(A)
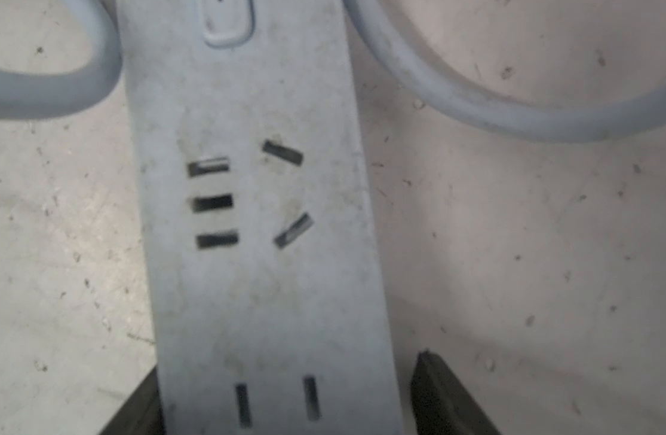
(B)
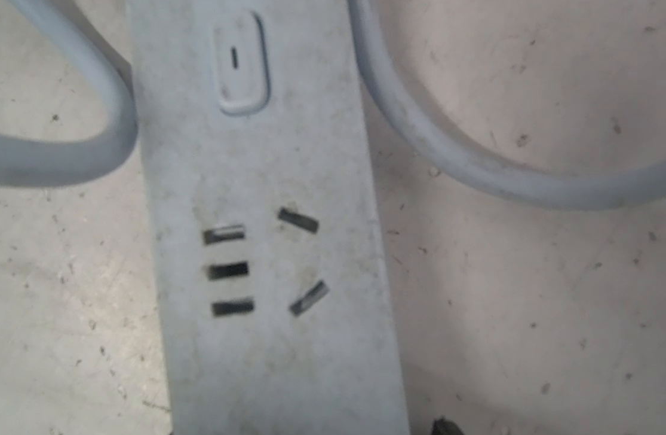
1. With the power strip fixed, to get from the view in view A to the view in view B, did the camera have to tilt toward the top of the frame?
yes
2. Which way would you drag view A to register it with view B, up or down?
down
